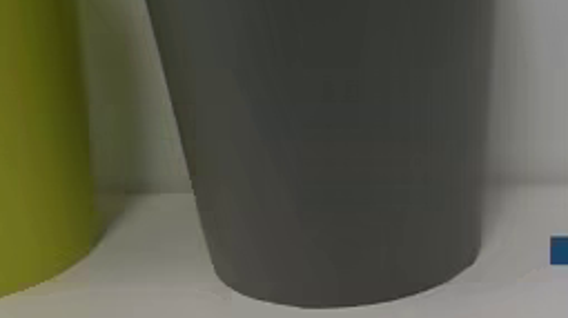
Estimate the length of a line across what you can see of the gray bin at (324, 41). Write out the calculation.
Real span ≈ 15.8 cm
Edge pixels: (170, 85), (490, 41)
Span in the image = √((490 - 170)² + (85 - 41)²) = 323 px
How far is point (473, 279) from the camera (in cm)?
45.4
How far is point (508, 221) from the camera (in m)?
0.516
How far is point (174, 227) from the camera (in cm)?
57.3
